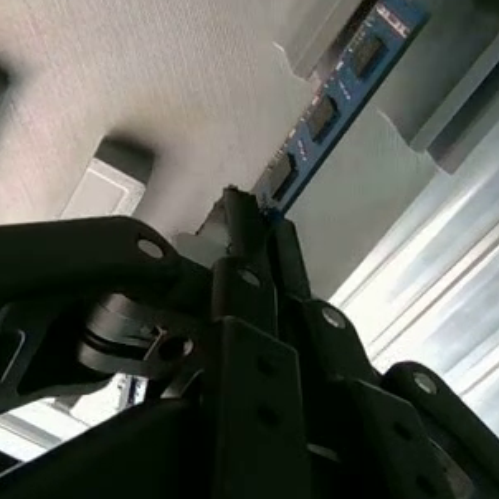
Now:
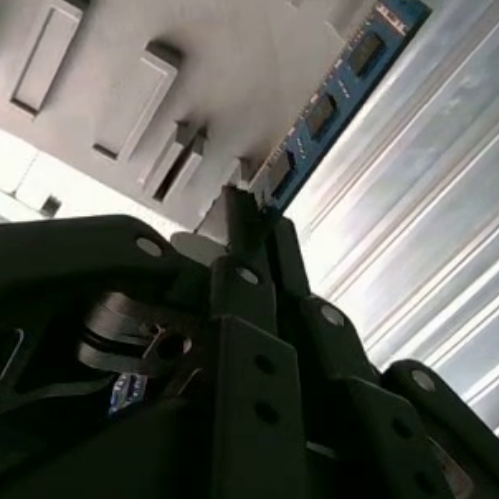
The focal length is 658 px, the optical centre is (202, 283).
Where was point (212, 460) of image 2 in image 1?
on the gripper
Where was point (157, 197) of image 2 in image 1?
hidden
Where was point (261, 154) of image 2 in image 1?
hidden
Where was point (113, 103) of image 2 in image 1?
hidden
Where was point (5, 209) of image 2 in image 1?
out of view
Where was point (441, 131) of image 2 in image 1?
out of view
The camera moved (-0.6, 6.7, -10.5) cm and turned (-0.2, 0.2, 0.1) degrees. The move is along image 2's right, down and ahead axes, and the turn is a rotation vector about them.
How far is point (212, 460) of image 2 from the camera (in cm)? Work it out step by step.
Same point in image 1: it moves with the camera, so can't triangulate
Depth by eye ≈ 7.5 cm
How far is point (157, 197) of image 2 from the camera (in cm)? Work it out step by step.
Same point in image 1: hidden, so can't triangulate
Depth by eye ≈ 31.7 cm
